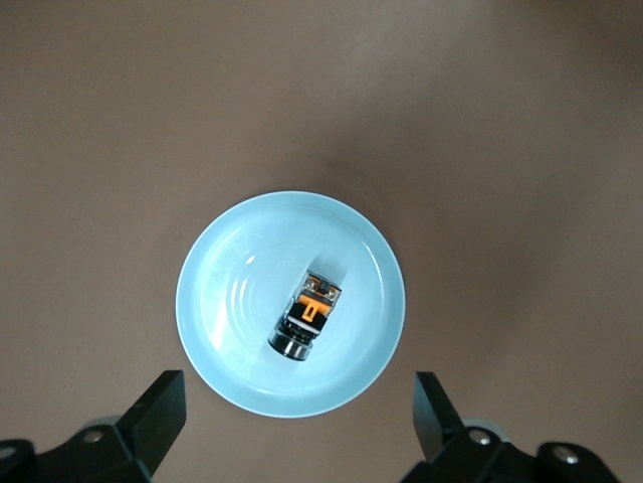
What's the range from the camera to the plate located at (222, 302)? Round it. About 13 in.
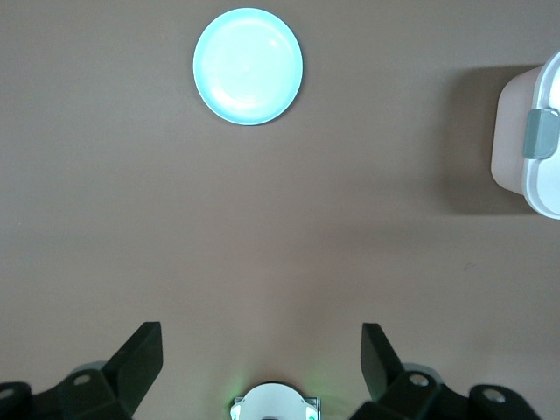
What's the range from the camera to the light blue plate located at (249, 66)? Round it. About 23 in.
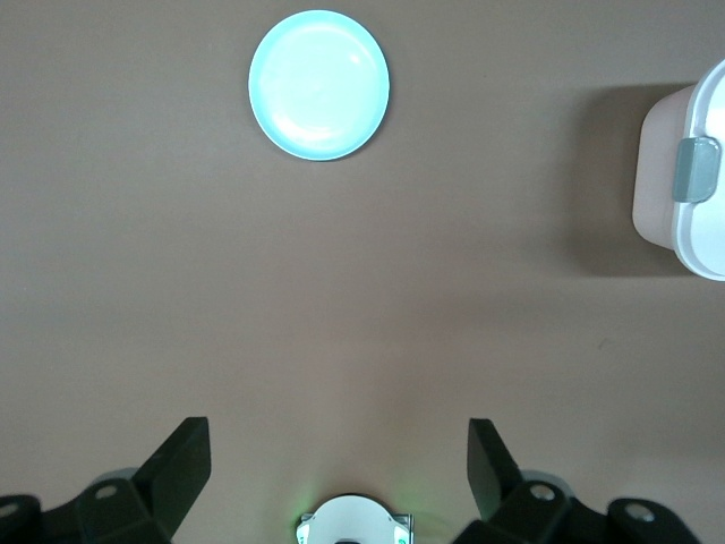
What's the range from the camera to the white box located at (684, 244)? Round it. About 18 in.
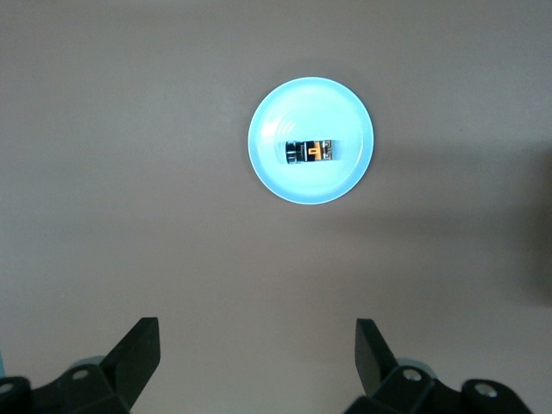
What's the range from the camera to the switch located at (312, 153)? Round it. About 19 in.
